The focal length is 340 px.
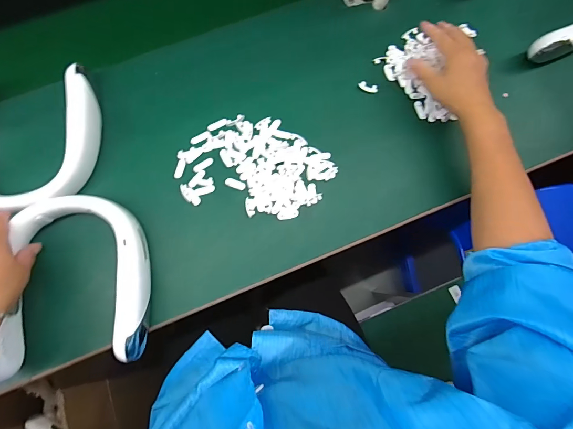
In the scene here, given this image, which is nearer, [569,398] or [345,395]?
[569,398]

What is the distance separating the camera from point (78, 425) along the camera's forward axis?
615 mm

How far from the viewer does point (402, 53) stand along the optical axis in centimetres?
51.0

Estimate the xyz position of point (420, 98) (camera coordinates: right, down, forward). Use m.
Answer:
(0.199, -0.175, 0.502)

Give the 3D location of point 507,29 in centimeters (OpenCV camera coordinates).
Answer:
(34.3, -28.9, 51.9)

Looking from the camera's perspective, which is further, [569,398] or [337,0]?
[337,0]

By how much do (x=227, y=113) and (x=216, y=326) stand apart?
404 mm

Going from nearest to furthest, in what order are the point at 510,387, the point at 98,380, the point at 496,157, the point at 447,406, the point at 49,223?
the point at 447,406 < the point at 510,387 < the point at 496,157 < the point at 49,223 < the point at 98,380

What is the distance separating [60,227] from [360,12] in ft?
1.821

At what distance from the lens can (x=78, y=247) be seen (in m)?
0.468

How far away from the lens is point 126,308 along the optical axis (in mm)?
399

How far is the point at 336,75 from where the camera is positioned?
0.512 m

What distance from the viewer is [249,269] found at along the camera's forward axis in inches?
18.24

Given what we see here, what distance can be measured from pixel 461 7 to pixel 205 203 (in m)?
0.517

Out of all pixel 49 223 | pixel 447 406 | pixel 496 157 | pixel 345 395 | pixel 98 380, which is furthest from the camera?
pixel 98 380

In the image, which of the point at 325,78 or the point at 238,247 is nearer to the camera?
the point at 238,247

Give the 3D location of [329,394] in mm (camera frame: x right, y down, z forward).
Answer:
(38, 158, 319)

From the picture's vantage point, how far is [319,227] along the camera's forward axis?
47.0 centimetres

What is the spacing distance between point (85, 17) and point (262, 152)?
387 mm

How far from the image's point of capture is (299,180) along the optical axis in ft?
1.559

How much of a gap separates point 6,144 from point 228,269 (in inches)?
16.01

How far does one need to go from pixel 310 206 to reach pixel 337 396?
23.1cm

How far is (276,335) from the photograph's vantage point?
1.692 feet
